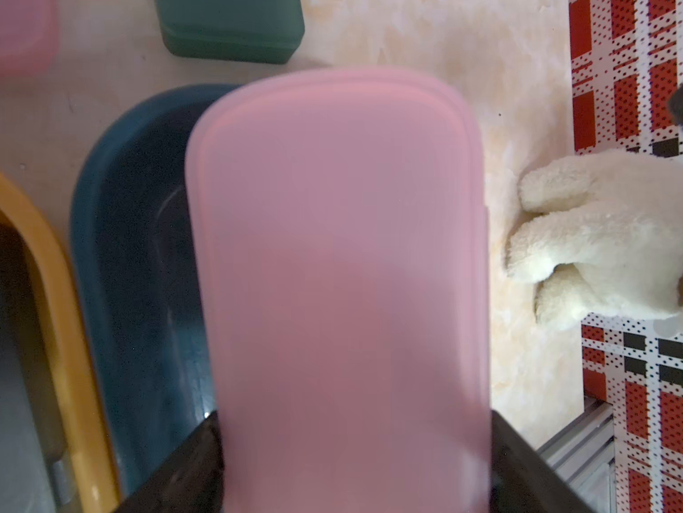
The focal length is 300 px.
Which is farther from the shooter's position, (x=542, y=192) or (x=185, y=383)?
(x=542, y=192)

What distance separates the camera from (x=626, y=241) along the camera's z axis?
222 mm

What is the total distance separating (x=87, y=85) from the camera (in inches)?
5.50

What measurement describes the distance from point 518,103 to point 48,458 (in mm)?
390

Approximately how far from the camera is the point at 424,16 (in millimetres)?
230

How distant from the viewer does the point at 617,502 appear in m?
0.413

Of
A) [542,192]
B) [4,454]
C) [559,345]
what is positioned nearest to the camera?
[4,454]

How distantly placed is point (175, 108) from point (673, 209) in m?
0.325

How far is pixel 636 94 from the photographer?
346 mm

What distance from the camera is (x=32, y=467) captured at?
0.363ft

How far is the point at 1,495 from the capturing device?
107 mm

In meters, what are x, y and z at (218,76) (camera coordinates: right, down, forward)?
(-0.066, -0.091, 0.166)

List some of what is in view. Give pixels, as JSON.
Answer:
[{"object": "held pink pencil case", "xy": [337, 269]}]

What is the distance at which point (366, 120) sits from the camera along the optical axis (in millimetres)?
69

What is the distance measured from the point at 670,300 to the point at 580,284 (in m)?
0.068

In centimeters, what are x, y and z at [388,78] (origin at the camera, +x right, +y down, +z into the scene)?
(1.1, -3.8, 6.8)

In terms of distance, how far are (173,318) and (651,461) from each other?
577 mm

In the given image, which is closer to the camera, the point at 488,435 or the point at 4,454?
the point at 488,435
